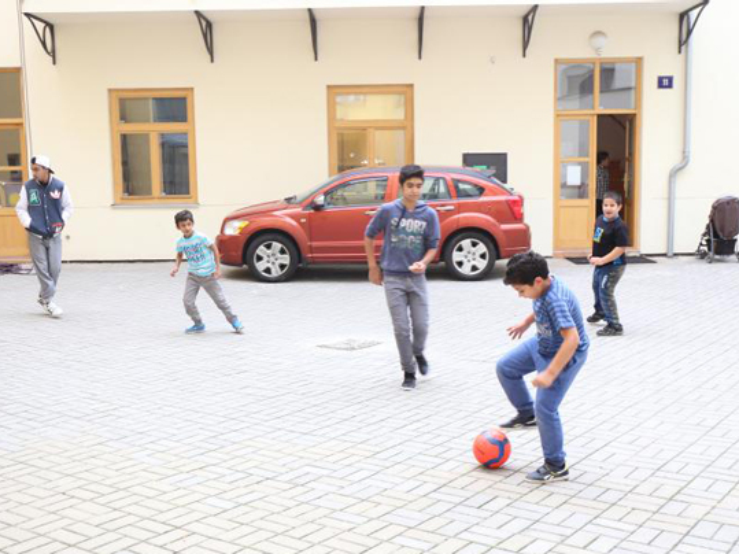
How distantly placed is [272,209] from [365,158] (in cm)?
293

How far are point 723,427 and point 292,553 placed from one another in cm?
341

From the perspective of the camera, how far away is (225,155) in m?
16.0

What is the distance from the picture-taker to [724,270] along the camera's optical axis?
47.9ft

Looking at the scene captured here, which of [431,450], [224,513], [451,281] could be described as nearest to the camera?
[224,513]

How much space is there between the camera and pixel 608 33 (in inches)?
627

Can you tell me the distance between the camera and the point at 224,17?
1543cm

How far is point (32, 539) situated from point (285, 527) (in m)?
1.23

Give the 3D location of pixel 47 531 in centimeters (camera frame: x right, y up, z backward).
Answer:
(-160, -126, -453)

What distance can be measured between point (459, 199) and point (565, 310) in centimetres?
872

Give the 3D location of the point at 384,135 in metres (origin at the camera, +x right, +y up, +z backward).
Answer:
(0.26, 2.49, -16.17)

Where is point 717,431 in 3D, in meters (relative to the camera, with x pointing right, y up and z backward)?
(2.32, -1.03, -6.18)

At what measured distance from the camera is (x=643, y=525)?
15.0 ft

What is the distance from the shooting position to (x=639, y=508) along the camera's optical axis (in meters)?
4.83

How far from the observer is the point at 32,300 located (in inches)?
485

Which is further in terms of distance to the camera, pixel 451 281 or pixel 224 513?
pixel 451 281

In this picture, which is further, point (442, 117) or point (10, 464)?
point (442, 117)

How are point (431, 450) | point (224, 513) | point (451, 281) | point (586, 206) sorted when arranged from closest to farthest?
point (224, 513) < point (431, 450) < point (451, 281) < point (586, 206)

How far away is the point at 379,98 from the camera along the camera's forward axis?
16086 millimetres

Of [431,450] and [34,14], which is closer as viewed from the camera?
[431,450]

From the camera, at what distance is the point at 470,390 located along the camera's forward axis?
7.36m

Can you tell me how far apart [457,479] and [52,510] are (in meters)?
2.22

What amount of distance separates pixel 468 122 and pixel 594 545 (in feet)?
40.5
